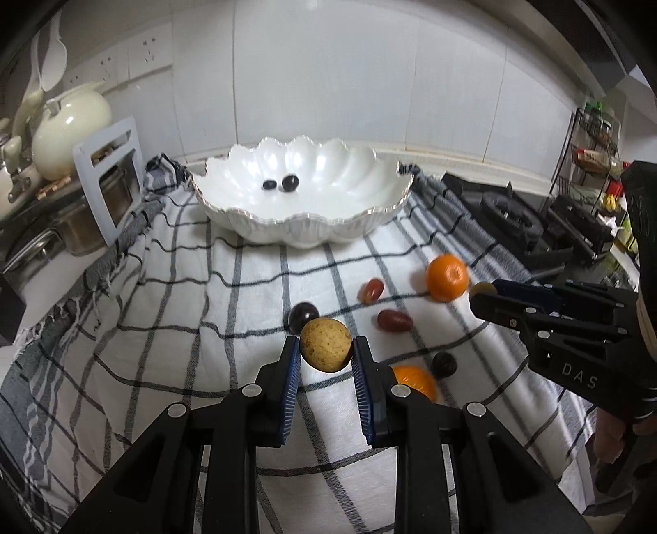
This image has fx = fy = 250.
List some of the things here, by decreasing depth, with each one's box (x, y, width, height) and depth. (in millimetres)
- white scalloped bowl: [192, 136, 221, 113], 371 mm
- dark round fruit: [282, 174, 17, 18], 358 mm
- red date: [361, 278, 23, 26], 232 mm
- red date: [377, 309, 36, 23], 210 mm
- dark round fruit: [288, 302, 32, 33], 199 mm
- dark round fruit: [430, 352, 27, 28], 180 mm

